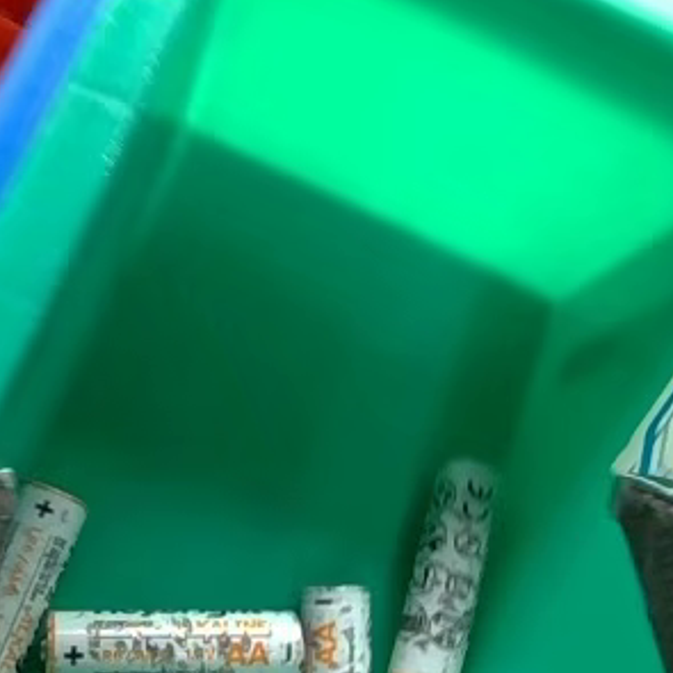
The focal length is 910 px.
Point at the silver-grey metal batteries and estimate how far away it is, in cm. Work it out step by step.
Pixel: (174, 649)
Edge pixels: (46, 651), (302, 651)
Size in pixels = 302 - 46 = 256 px
Physical size ≈ 4.8 cm
Depth = focal length · physical size / size in pixels = 910 · 4.8 / 256 = 17.1 cm
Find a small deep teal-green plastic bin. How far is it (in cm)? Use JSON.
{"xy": [443, 179], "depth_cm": 19.1}
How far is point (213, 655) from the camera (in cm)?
16.9
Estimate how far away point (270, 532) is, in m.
0.187
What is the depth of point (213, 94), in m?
0.190
